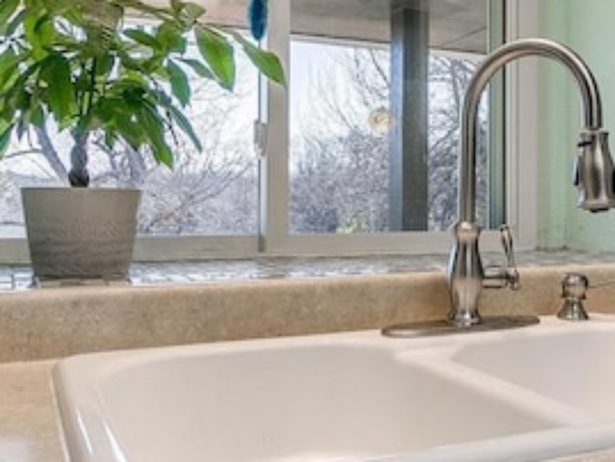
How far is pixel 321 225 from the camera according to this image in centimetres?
158

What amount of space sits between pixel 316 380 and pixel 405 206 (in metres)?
0.61

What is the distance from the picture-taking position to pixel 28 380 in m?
0.98

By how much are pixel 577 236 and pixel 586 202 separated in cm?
64

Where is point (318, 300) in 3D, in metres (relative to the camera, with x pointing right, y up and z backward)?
(0.02, -0.10, -1.18)

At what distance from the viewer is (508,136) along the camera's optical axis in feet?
5.54

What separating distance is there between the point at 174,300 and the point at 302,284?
0.17m

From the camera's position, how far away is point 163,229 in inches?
58.8

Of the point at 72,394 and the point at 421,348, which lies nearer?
the point at 72,394

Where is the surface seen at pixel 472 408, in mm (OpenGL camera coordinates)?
(186, -198, -914)

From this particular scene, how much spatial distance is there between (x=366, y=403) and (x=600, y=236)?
72cm

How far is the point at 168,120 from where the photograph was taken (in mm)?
1280

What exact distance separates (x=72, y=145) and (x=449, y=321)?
626mm

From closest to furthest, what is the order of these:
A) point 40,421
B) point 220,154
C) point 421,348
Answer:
1. point 40,421
2. point 421,348
3. point 220,154

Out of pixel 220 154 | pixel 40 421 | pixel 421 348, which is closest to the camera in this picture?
pixel 40 421

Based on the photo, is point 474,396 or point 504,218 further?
point 504,218

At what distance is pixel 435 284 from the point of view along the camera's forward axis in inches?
48.7

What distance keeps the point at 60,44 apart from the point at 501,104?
3.07 ft

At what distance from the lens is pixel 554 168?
1.68 meters

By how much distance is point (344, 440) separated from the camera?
3.56 ft

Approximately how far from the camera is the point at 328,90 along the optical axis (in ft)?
5.21

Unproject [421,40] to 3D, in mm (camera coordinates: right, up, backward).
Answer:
(237, 395, -1662)

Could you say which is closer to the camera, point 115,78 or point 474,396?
point 474,396
